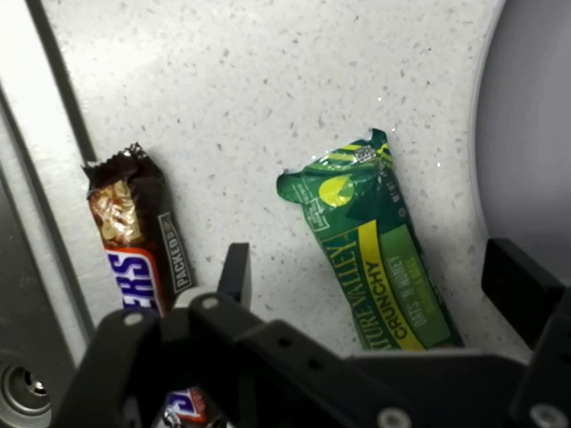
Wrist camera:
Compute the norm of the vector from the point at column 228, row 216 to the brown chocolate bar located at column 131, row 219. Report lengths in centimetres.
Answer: 4.4
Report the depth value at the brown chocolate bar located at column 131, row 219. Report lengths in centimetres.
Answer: 18.4
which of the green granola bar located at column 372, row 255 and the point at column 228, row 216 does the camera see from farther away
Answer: point at column 228, row 216
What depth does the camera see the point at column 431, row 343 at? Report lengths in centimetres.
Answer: 18.3
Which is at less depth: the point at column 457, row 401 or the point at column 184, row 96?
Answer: point at column 457, row 401
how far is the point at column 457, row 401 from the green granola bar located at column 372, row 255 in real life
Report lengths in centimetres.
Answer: 9.8
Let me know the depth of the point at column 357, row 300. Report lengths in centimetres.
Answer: 18.1
